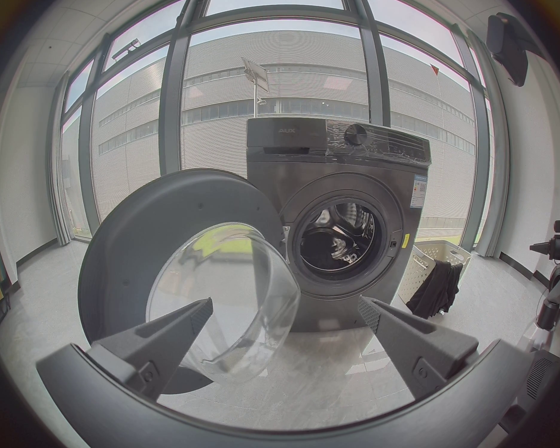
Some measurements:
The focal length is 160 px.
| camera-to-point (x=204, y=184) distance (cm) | 19 |
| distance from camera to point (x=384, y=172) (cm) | 39 |
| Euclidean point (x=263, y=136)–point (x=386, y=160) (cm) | 35 |
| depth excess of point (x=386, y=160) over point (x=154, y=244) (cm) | 22 |
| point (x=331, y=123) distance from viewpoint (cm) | 36 |
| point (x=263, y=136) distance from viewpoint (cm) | 37 |
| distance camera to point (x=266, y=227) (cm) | 34 |
